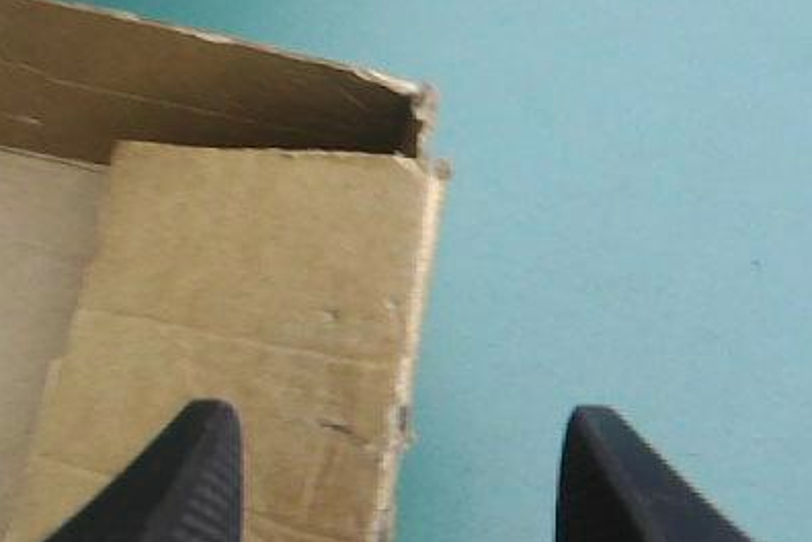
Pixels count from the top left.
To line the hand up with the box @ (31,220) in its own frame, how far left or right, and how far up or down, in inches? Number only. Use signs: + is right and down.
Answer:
(-4.4, 1.6)
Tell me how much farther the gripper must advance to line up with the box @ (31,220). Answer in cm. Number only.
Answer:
18.8
